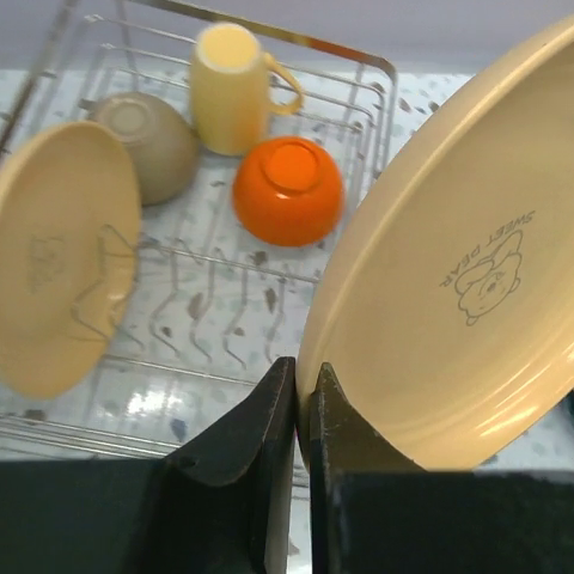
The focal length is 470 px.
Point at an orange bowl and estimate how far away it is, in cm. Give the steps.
Position in the image: (289, 190)
Edges: (232, 191), (343, 191)
Apparent span = 343 − 232 = 111 px
Real span ≈ 10.7 cm
Distance = focal length × real span / apparent span = 470 × 10.7 / 111 = 45.3 cm
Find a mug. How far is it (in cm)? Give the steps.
Position in the image: (231, 91)
Edges: (195, 45), (266, 131)
Apparent span = √((266 − 195)² + (131 − 45)²) = 112 px
Real span ≈ 10.5 cm
Distance = focal length × real span / apparent span = 470 × 10.5 / 112 = 44.1 cm
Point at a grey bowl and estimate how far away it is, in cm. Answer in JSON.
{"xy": [151, 138], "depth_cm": 41.0}
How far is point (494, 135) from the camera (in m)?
0.133
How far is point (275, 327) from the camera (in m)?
0.462
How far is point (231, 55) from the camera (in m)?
0.397
